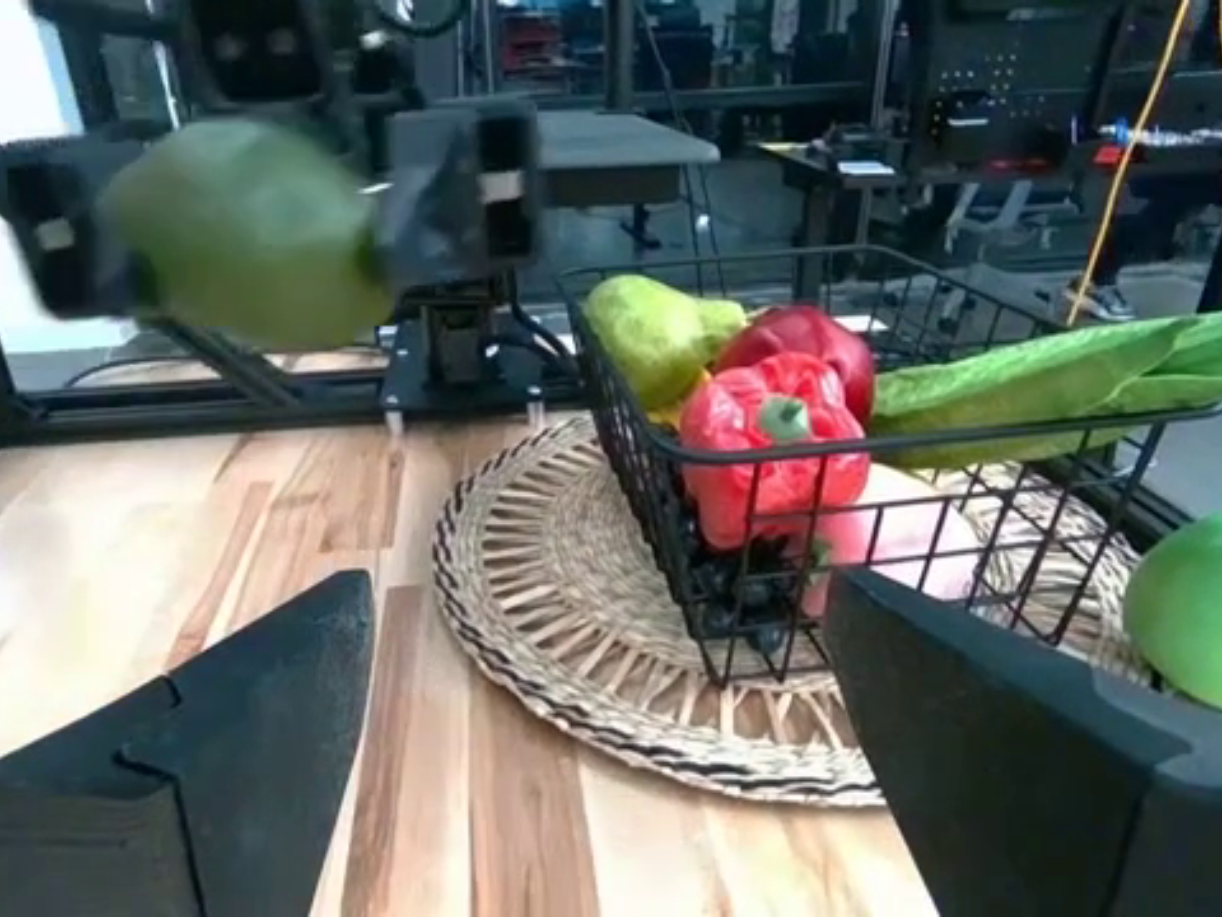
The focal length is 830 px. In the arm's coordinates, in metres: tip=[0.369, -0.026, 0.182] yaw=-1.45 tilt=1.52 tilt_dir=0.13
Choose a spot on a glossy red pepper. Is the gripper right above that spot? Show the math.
Glossy red pepper: pixel (734, 497)
Spot straight below the gripper: below the image
Error right in the image ≈ 0.062 m
Error up in the image ≈ 0.189 m
Image right, in the arm's axes = (cos(yaw), sin(yaw)) = (cos(-1.45), sin(-1.45)) = (0.121, -0.993)
Image up, in the arm's axes = (-sin(yaw), cos(yaw)) = (0.993, 0.121)
Move = error right × image right + error up × image up = 0.062 × (0.121, -0.993) + 0.189 × (0.993, 0.121) = (0.195, -0.039) m
Target = tip + move = (0.369, -0.026) + (0.195, -0.039) = (0.564, -0.065) m
Length of the move = √(0.195² + (-0.039)²) = 0.199 m
Lined up (within 0.02 m)? 0.199 ≥ 0.02, so no
